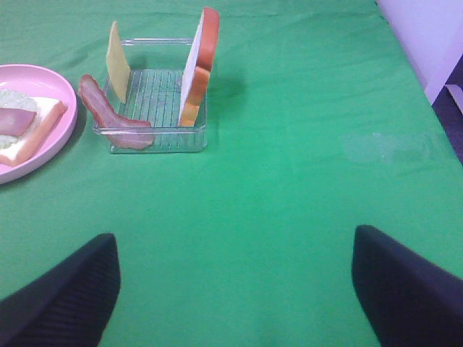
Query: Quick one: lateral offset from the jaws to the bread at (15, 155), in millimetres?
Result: Left: 245 millimetres
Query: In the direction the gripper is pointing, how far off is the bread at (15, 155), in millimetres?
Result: 304 millimetres
